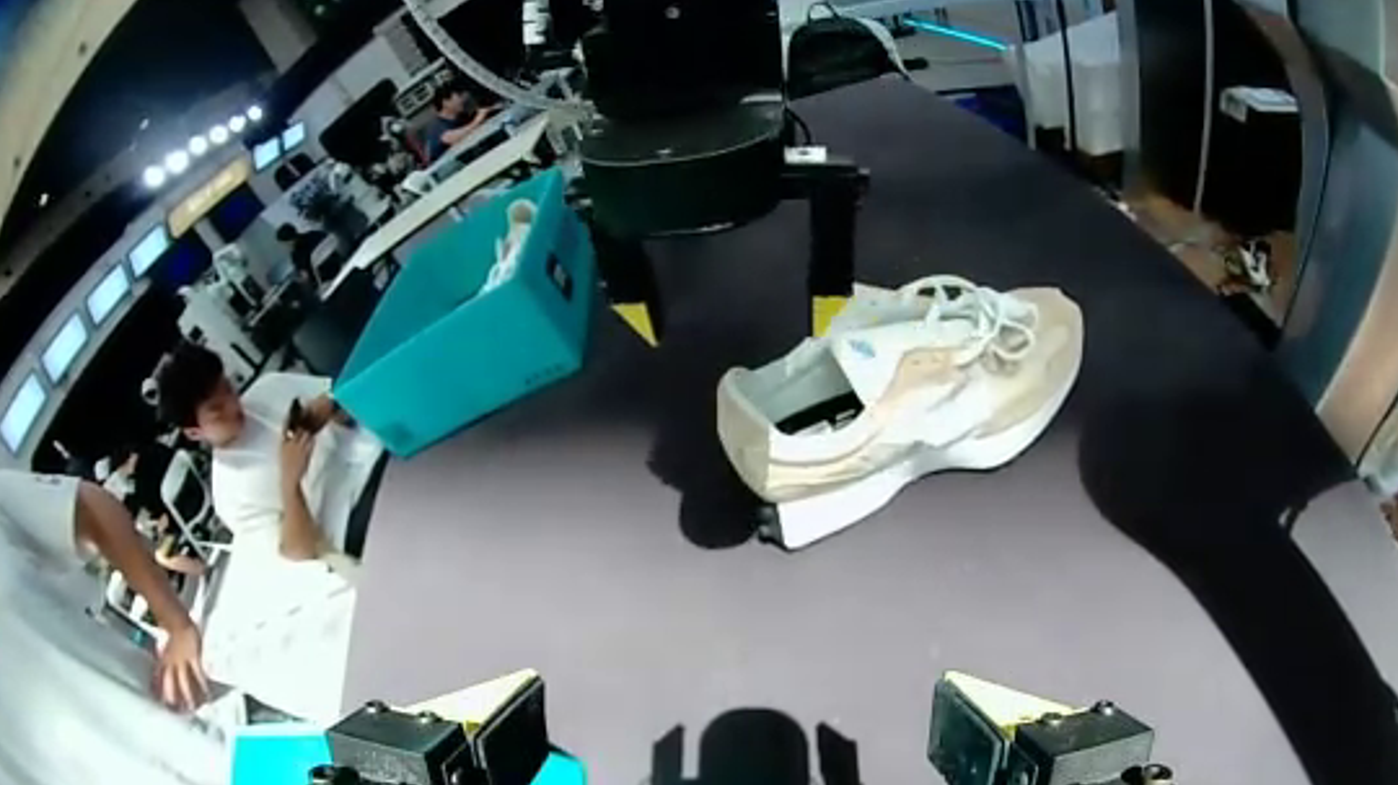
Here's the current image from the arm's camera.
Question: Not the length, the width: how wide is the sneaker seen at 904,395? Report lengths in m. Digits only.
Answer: 0.137

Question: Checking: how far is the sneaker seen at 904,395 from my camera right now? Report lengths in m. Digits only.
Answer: 0.300

